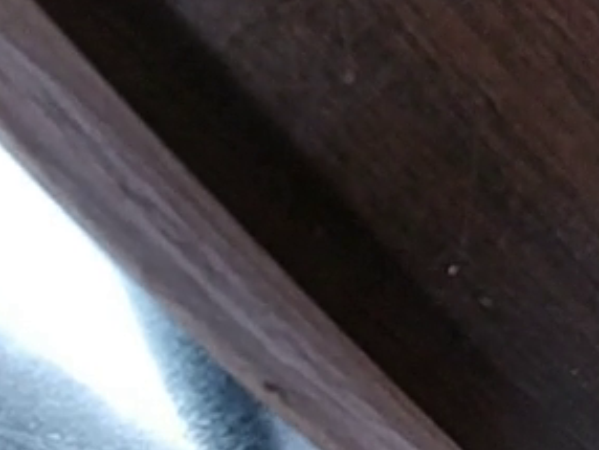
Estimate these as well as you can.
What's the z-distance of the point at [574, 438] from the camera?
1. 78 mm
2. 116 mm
1. 78 mm
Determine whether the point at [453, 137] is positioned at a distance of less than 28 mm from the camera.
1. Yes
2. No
2. No
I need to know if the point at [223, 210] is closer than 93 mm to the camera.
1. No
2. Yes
2. Yes
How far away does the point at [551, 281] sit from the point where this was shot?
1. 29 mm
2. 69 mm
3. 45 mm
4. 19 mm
2. 69 mm
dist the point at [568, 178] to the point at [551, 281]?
11 mm.
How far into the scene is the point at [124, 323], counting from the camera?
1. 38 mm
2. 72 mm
2. 72 mm
